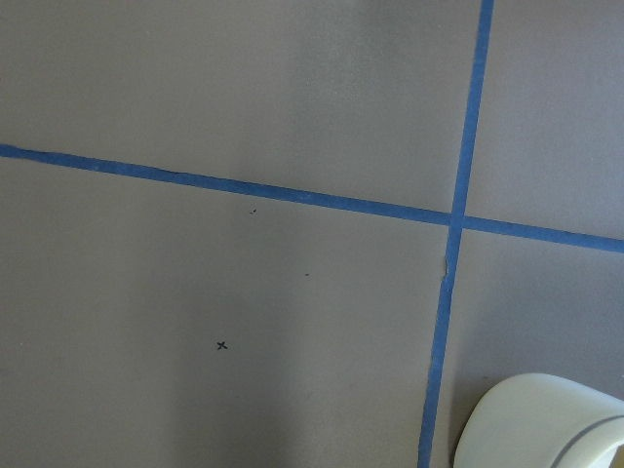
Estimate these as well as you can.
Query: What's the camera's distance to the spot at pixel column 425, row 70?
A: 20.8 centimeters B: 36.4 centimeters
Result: B: 36.4 centimeters
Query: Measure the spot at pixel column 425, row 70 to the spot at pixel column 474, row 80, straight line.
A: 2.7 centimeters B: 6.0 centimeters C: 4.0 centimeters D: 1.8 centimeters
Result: C: 4.0 centimeters
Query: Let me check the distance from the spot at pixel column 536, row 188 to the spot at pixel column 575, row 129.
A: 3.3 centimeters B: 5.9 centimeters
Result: B: 5.9 centimeters
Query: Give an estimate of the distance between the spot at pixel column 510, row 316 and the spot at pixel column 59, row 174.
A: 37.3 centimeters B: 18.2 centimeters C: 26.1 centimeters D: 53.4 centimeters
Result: A: 37.3 centimeters
